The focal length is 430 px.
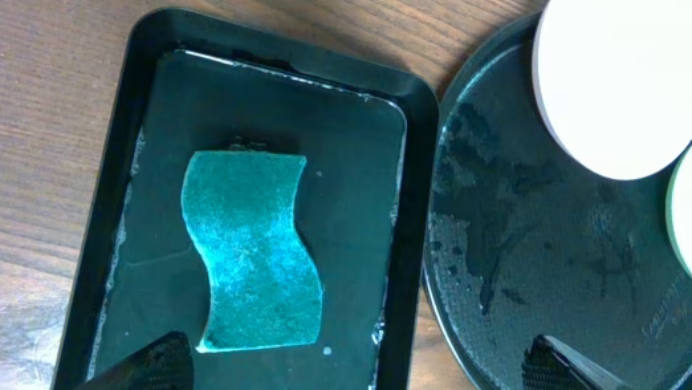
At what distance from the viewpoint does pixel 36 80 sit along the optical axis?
254 mm

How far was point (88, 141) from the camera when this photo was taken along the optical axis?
0.26 meters

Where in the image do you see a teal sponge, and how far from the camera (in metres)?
(251, 252), 0.250 metres

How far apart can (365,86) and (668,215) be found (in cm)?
28.9

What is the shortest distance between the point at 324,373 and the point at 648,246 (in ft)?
1.00

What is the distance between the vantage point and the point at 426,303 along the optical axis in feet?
1.00

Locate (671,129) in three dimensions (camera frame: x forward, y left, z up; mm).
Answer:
(360, -281, 57)

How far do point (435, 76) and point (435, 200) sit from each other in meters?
0.10

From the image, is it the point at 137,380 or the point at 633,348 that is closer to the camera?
the point at 137,380

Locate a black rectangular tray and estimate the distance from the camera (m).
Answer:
[383,231], 0.300 m

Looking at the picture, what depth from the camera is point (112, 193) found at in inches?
9.91

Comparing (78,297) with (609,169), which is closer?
(78,297)

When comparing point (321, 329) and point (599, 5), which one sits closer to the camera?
point (321, 329)

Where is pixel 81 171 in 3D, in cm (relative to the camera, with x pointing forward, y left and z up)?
(25.5, 15.4, 1.3)

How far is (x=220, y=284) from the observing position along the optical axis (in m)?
0.24

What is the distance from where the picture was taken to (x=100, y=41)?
26.5 centimetres

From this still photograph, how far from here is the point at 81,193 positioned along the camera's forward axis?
9.99 inches

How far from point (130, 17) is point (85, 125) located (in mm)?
73

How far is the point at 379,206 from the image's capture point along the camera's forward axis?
0.989 ft
